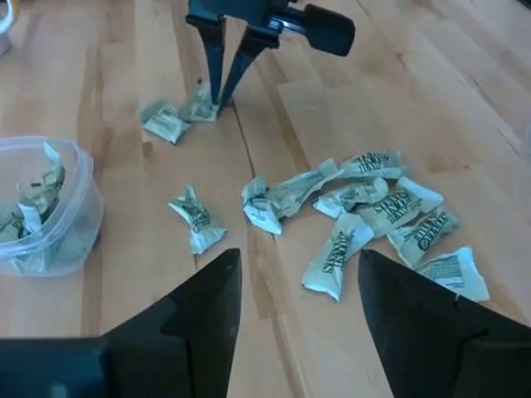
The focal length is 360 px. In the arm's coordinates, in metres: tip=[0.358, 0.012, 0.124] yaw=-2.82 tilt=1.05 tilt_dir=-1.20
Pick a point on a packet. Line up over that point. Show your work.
Packet: pixel (352, 233)
Going straight down, the gripper lands at: (303, 371)
Gap right in the image ≈ 0.036 m
Gap up in the image ≈ 0.081 m
Image right, in the arm's axes = (cos(yaw), sin(yaw)) = (cos(-2.82), sin(-2.82)) = (-0.949, -0.316)
Image up, in the arm's axes = (-sin(yaw), cos(yaw)) = (0.316, -0.949)
Move = gap right * image right + gap up * image up = 0.036 * (-0.949, -0.316) + 0.081 * (0.316, -0.949) = (-0.009, -0.088) m
New position = tip + move = (0.358, 0.012) + (-0.009, -0.088) = (0.349, -0.076) m
Length of the move = sqrt((-0.009)^2 + (-0.088)^2) = 0.088 m
Lined up before the move (within 0.02 m)? 0.088 >= 0.02, so no
